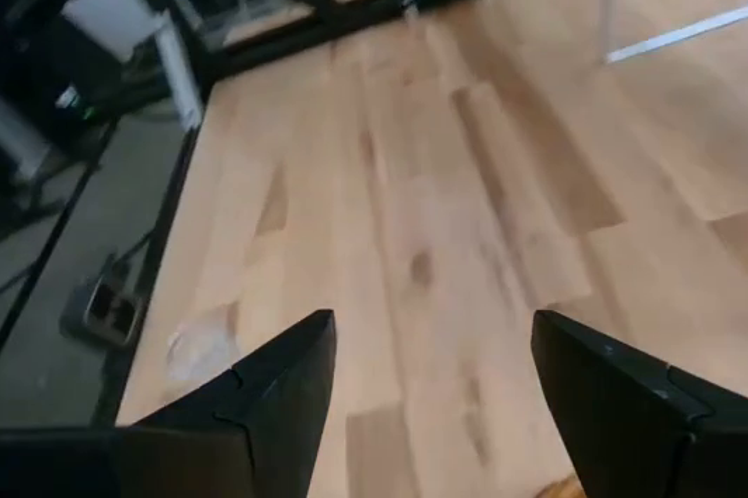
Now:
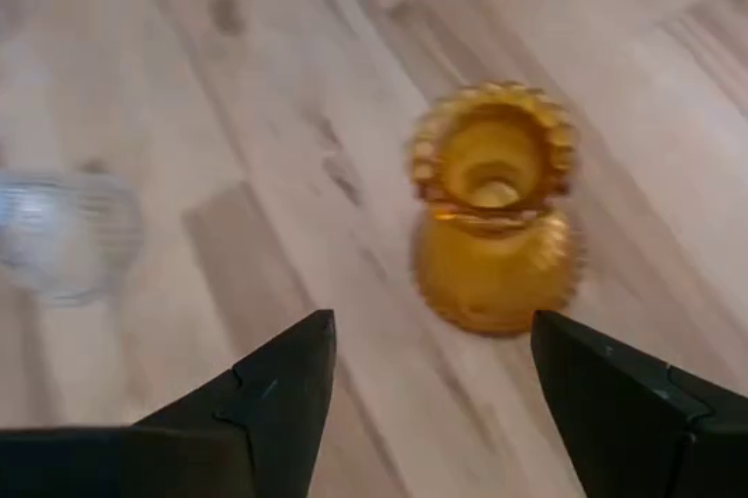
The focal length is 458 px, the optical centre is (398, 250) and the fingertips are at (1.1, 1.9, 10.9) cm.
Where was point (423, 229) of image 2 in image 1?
out of view
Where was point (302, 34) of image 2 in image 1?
[472, 297]
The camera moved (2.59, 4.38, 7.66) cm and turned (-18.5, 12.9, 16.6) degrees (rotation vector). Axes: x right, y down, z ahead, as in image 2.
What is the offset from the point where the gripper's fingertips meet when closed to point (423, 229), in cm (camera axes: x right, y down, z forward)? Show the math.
In image 1: out of view, so can't triangulate
Depth ≈ 19.9 cm
Right of the camera = (x − centre x) × depth / focal length = (423 − 398) × 19.9 / 458 = 1.1 cm
Down from the camera = (y − centre y) × depth / focal length = (229 − 250) × 19.9 / 458 = -0.9 cm
Offset = (right, down, depth) − fingertips = (1.1, -0.9, 19.9) − (1.1, 1.9, 10.9) = (0.0, -2.8, 9.0) cm
Between the fingers? no
